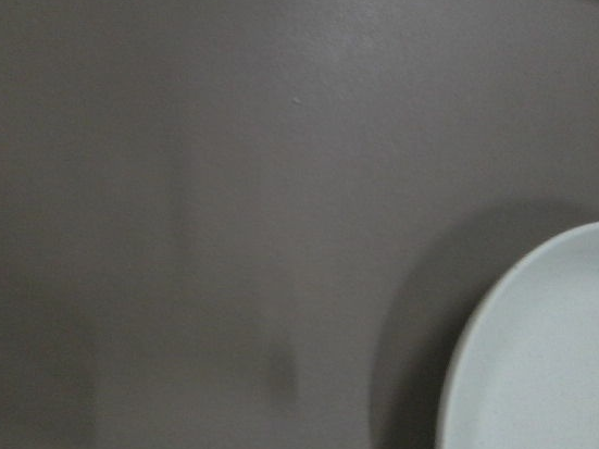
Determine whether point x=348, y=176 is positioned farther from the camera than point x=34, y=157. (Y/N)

Y

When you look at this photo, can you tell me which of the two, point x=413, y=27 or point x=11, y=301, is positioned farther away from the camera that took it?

point x=413, y=27

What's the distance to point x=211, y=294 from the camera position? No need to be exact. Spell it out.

nineteen centimetres

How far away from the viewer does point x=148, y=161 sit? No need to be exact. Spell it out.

nineteen centimetres

